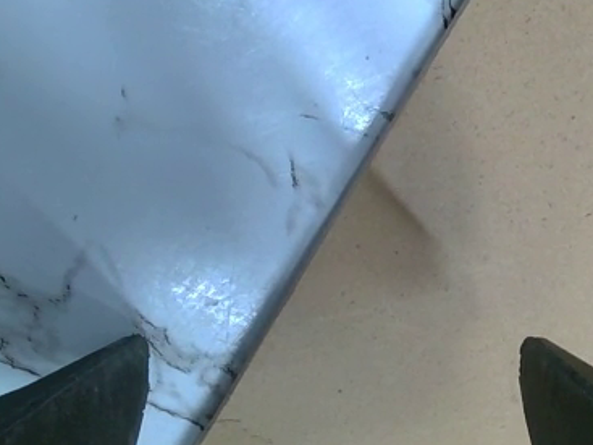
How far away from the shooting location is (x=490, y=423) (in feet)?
0.640

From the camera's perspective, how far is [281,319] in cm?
16.0

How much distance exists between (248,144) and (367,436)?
0.096m

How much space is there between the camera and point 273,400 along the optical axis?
170 mm

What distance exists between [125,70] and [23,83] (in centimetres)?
1.8

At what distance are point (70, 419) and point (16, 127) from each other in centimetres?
5.7

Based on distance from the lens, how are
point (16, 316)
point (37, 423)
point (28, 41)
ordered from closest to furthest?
point (37, 423), point (28, 41), point (16, 316)

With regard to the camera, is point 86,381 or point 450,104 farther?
point 450,104

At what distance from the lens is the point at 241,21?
0.130 metres

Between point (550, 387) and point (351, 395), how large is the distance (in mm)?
69

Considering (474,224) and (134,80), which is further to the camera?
(474,224)

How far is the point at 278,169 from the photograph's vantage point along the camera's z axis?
144 mm

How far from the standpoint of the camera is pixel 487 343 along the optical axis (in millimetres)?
181

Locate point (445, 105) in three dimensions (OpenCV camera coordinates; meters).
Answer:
(0.035, -0.027, 0.148)

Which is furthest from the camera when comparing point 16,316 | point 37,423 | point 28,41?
point 16,316

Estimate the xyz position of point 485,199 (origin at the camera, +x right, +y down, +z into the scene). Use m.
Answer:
(0.049, -0.006, 0.161)

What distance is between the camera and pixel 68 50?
0.411 ft

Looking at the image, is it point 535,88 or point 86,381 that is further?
point 535,88

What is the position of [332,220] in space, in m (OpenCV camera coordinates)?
(0.009, 0.000, 0.153)

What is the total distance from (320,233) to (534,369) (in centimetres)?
5.8

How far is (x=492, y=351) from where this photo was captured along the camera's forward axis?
183 millimetres

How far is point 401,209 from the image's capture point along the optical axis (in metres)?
0.156

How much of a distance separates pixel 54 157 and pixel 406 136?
0.076 m
